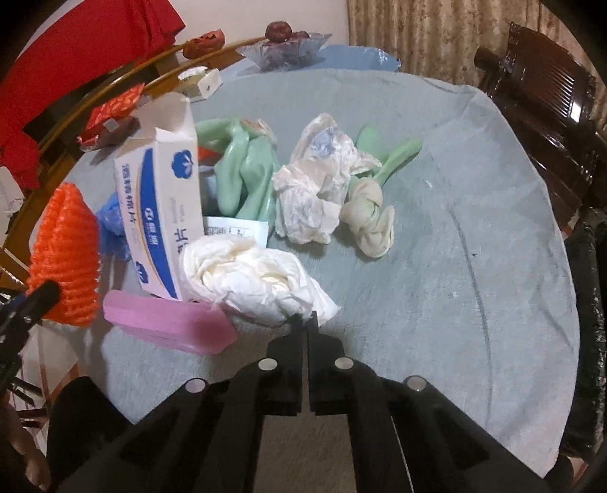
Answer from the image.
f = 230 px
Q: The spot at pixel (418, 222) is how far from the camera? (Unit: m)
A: 0.162 meters.
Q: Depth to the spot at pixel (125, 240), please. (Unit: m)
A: 0.180 meters.
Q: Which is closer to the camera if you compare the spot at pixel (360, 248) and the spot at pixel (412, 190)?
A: The spot at pixel (360, 248).
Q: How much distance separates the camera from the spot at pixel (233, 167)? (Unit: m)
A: 0.157 meters.
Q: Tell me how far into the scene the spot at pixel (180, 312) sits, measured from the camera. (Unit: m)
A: 0.109 meters.
